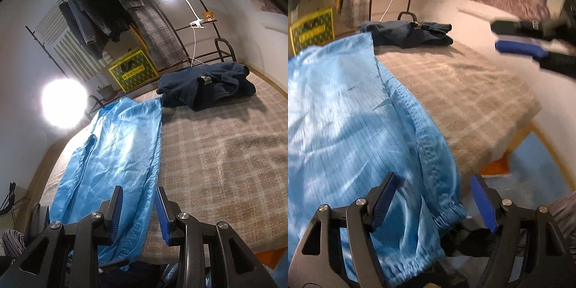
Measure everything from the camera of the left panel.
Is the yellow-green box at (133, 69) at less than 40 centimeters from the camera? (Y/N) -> N.
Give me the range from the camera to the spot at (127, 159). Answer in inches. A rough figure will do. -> 13
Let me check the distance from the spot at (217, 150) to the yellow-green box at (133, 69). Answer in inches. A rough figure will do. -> 39
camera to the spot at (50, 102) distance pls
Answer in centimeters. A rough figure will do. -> 78
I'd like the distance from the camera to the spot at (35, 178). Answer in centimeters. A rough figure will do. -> 195
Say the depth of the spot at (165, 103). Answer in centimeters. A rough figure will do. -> 44
